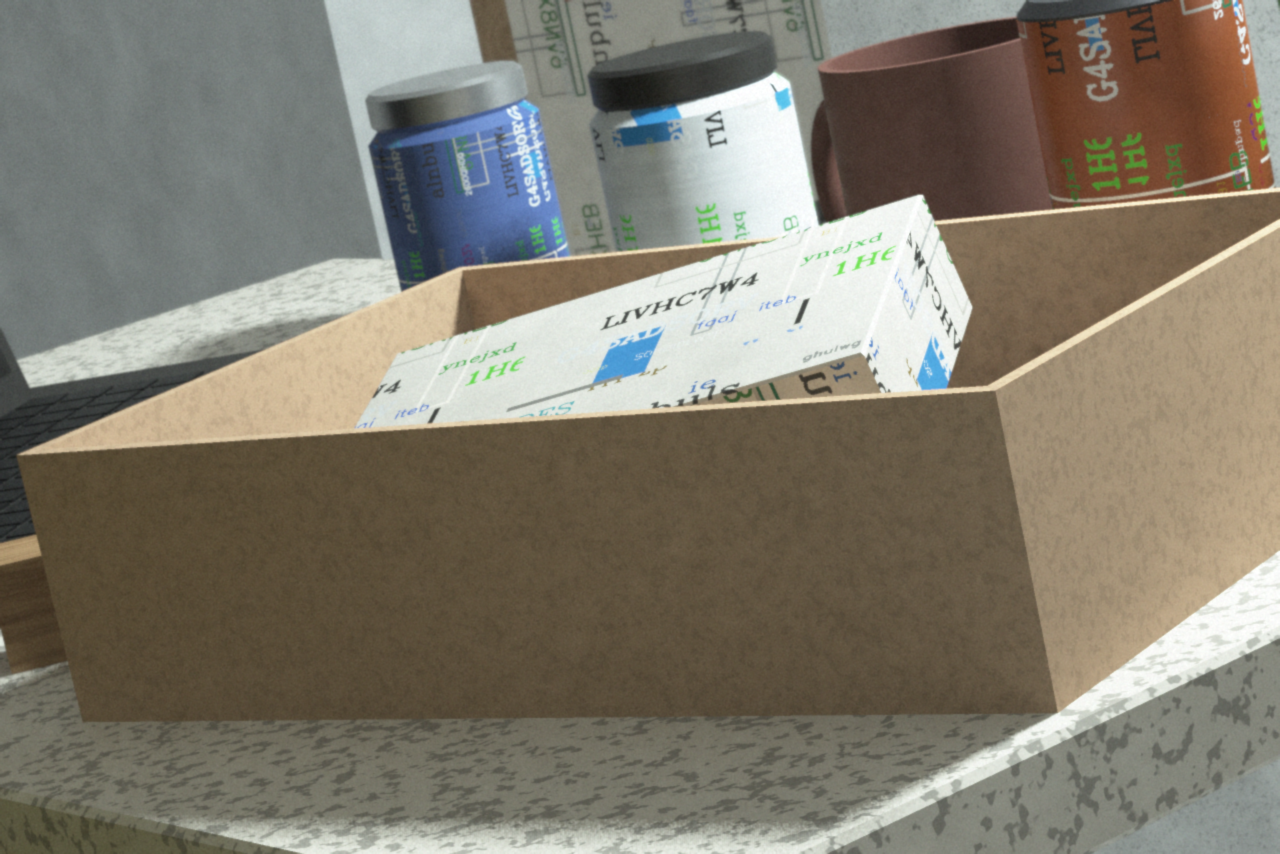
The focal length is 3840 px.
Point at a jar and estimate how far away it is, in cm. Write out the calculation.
Position in the image: (699, 144)
Opposite edges: (598, 165), (797, 125)
Span in the image = √((797 - 598)² + (165 - 125)²) = 203 px
Physical span ≈ 7.5 cm
Distance from the camera = focal length × physical span / span in the image = 3840 × 7.5 / 203 = 141.9 cm
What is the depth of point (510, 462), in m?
0.92
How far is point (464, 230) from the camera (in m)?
1.49
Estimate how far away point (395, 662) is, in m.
0.96
